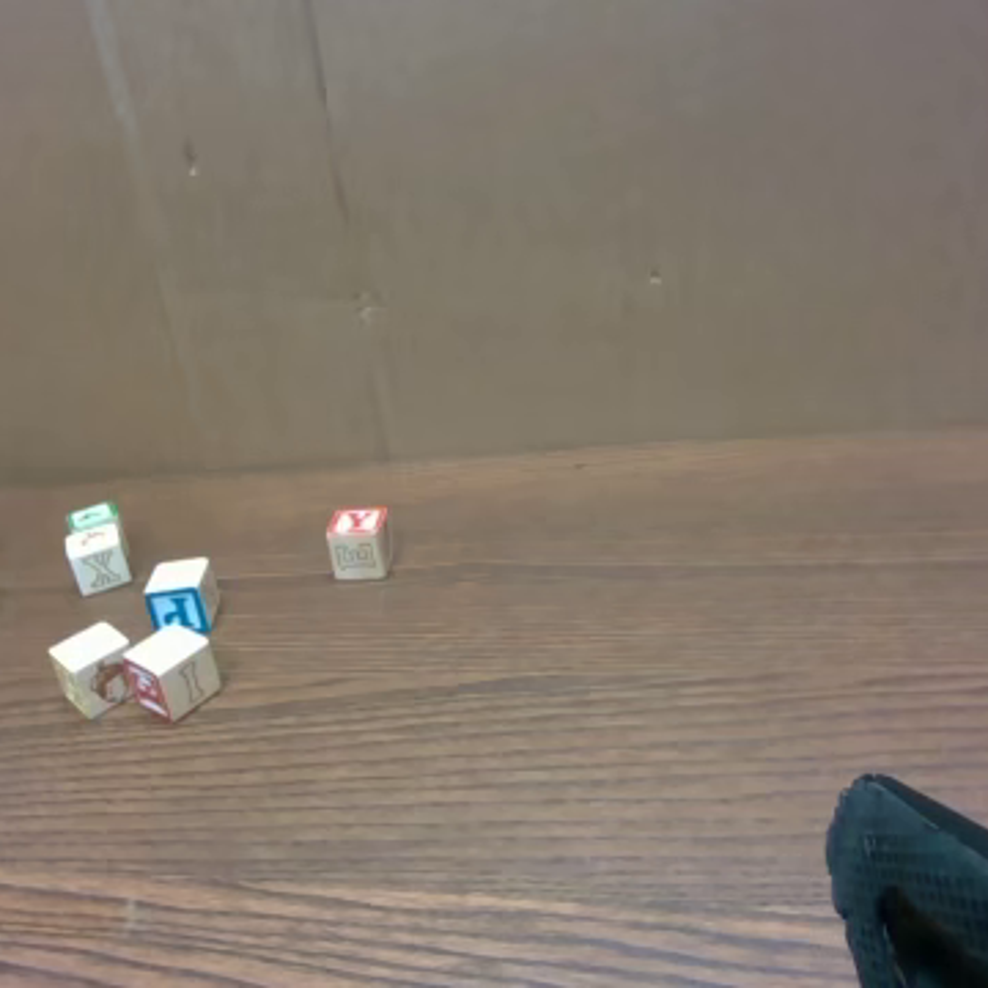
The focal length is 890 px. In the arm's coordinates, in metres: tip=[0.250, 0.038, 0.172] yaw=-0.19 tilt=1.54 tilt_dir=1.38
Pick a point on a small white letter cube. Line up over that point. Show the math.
Small white letter cube: at (174, 671)
Where the gripper would land: below the picture
Gap right in the picture ≈ -0.135 m
Gap up in the picture ≈ 0.261 m
Picture right, in the arm's axes = (cos(yaw), sin(yaw)) = (cos(-0.19), sin(-0.19)) = (0.982, -0.189)
Picture up, in the arm's axes = (-sin(yaw), cos(yaw)) = (0.189, 0.982)
Move = gap right × picture right + gap up × picture up = -0.135 × (0.982, -0.189) + 0.261 × (0.189, 0.982) = (-0.083, 0.282) m
Target = tip + move = (0.250, 0.038) + (-0.083, 0.282) = (0.167, 0.320) m
Length of the move = √((-0.083)² + 0.282²) = 0.294 m
Lined up already (within 0.02 m)? 0.294 ≥ 0.02, so no
